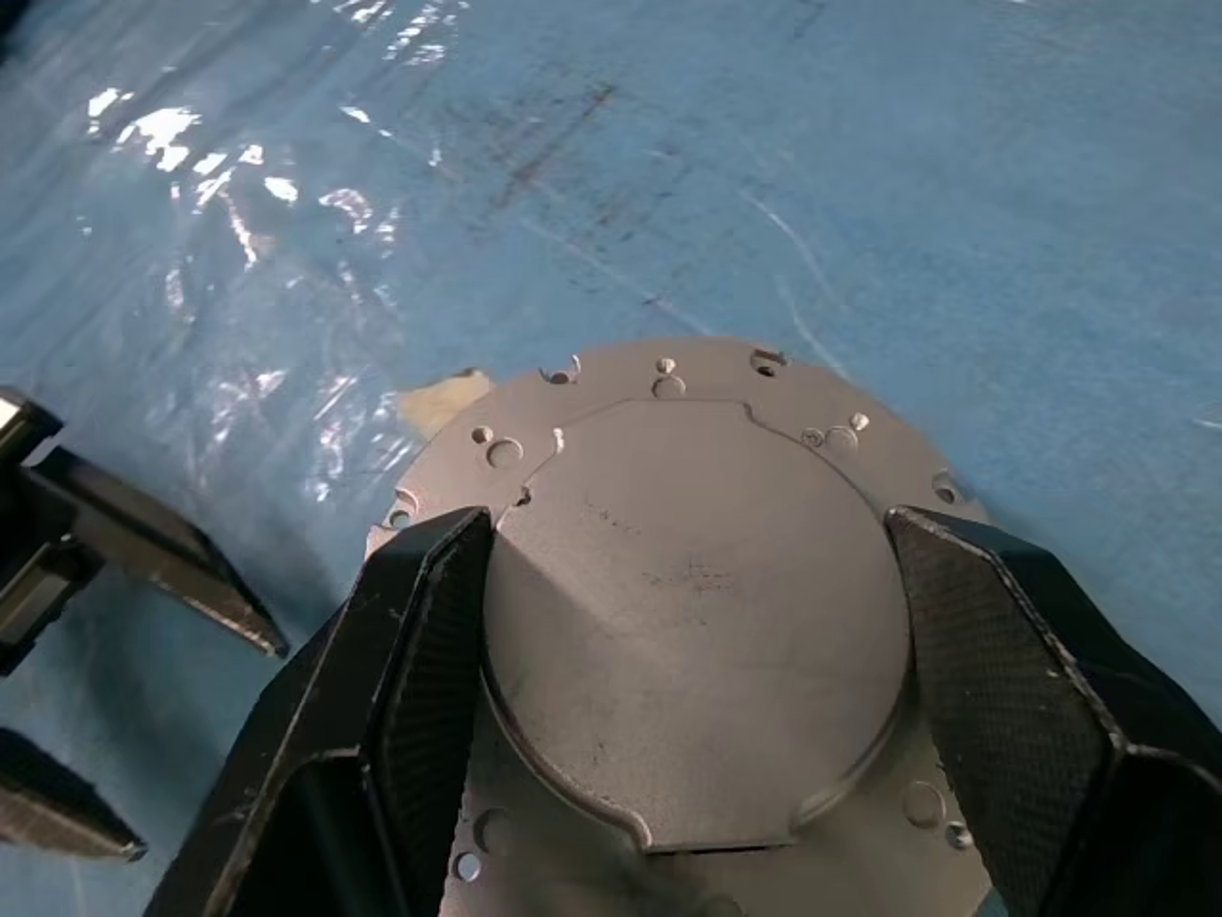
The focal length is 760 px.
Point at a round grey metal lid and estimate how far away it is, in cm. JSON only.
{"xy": [697, 616], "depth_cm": 9.1}
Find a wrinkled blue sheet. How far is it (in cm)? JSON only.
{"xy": [291, 211], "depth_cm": 29.4}
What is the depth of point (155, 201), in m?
0.341
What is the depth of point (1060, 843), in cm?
6.4
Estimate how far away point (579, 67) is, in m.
0.264
